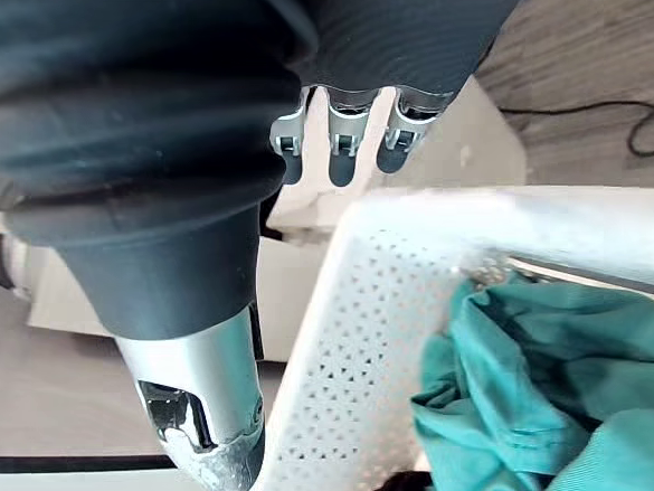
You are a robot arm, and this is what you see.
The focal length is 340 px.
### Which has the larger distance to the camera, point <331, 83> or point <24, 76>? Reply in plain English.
The more distant is point <331, 83>.

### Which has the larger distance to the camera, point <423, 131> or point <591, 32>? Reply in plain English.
The more distant is point <591, 32>.

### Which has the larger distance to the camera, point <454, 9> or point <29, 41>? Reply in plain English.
The more distant is point <454, 9>.

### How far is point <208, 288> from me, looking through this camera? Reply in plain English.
Roughly 5.2 cm.

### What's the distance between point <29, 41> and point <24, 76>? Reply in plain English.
0.4 cm

